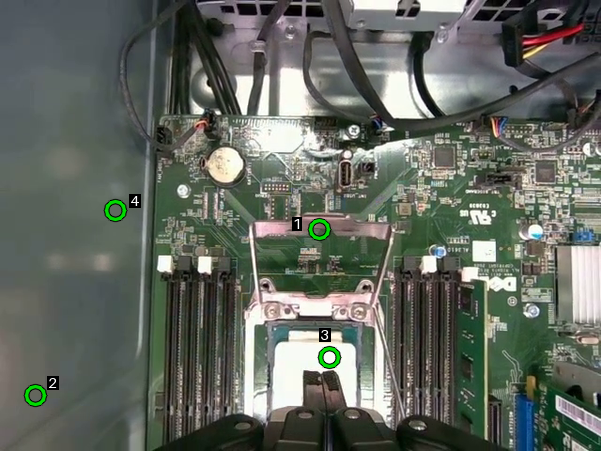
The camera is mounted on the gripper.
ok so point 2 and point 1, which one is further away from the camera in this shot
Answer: Point 1.
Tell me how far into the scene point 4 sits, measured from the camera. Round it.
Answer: 17 centimetres.
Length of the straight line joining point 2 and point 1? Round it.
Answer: 14 centimetres.
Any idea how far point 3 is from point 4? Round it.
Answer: 13 centimetres.
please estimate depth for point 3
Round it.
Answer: 19 centimetres.
